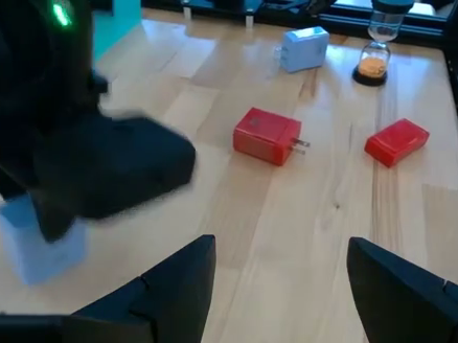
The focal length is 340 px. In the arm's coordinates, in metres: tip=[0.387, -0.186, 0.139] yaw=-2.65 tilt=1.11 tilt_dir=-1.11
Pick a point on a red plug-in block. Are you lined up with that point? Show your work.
Red plug-in block: pixel (403, 137)
Going straight down, the gripper lands: below the image
Gap right in the image ≈ 0.154 m
Gap up in the image ≈ 0.218 m
Image right, in the arm's axes = (cos(yaw), sin(yaw)) = (cos(-2.65), sin(-2.65)) = (-0.882, -0.472)
Image up, in the arm's axes = (-sin(yaw), cos(yaw)) = (0.472, -0.882)
Move = gap right · image right + gap up · image up = 0.154 · (-0.882, -0.472) + 0.218 · (0.472, -0.882) = (-0.033, -0.265) m
Goal = tip + move = (0.387, -0.186) + (-0.033, -0.265) = (0.354, -0.451) m
Length of the move = √((-0.033)² + (-0.265)²) = 0.267 m
Lined up (within 0.02 m)? 0.267 ≥ 0.02, so no
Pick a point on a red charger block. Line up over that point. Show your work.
Red charger block: pixel (268, 132)
Going straight down, the gripper lands: below the image
Gap right in the image ≈ 0.014 m
Gap up in the image ≈ 0.207 m
Image right, in the arm's axes = (cos(yaw), sin(yaw)) = (cos(-2.65), sin(-2.65)) = (-0.882, -0.472)
Image up, in the arm's axes = (-sin(yaw), cos(yaw)) = (0.472, -0.882)
Move = gap right · image right + gap up · image up = 0.014 · (-0.882, -0.472) + 0.207 · (0.472, -0.882) = (0.085, -0.189) m
Goal = tip + move = (0.387, -0.186) + (0.085, -0.189) = (0.472, -0.375) m
Length of the move = √(0.085² + (-0.189)²) = 0.207 m
Lined up before moving (within 0.02 m)? 0.207 ≥ 0.02, so no
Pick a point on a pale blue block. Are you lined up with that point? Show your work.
Pale blue block: pixel (306, 41)
Going straight down, the gripper lands: below the image
Gap right in the image ≈ 0.067 m
Gap up in the image ≈ 0.370 m
Image right, in the arm's axes = (cos(yaw), sin(yaw)) = (cos(-2.65), sin(-2.65)) = (-0.882, -0.472)
Image up, in the arm's axes = (-sin(yaw), cos(yaw)) = (0.472, -0.882)
Move = gap right · image right + gap up · image up = 0.067 · (-0.882, -0.472) + 0.370 · (0.472, -0.882) = (0.116, -0.358) m
Goal = tip + move = (0.387, -0.186) + (0.116, -0.358) = (0.503, -0.544) m
Length of the move = √(0.116² + (-0.358)²) = 0.376 m
Lined up (within 0.02 m)? 0.376 ≥ 0.02, so no
